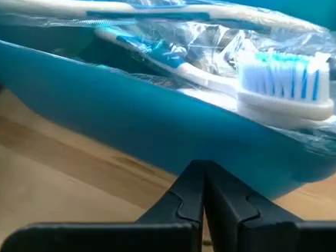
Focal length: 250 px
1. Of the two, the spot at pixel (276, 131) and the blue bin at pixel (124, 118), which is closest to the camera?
spot at pixel (276, 131)
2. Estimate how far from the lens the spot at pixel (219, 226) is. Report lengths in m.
0.077
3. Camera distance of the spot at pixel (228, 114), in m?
0.084
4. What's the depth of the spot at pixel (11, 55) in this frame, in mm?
113
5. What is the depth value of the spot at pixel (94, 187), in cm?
14.9
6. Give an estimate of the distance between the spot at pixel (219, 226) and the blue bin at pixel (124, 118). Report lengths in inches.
2.5
